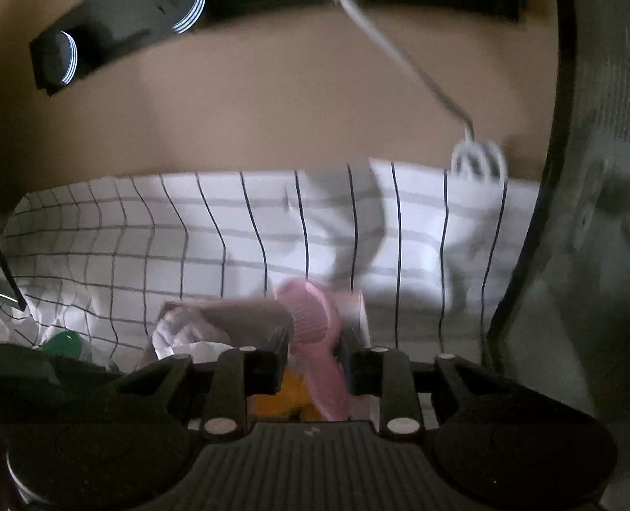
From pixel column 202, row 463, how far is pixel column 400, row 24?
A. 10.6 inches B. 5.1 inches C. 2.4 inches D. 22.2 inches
A
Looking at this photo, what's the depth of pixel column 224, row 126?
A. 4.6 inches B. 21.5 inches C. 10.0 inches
C
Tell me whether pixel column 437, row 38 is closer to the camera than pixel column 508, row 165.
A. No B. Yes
B
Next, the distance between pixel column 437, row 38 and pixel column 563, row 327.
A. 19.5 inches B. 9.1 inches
B
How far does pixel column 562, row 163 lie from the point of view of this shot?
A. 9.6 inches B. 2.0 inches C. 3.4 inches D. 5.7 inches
D
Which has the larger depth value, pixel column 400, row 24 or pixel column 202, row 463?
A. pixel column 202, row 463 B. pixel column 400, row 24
B
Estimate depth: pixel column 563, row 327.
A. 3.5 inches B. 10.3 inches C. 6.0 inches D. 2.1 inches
C
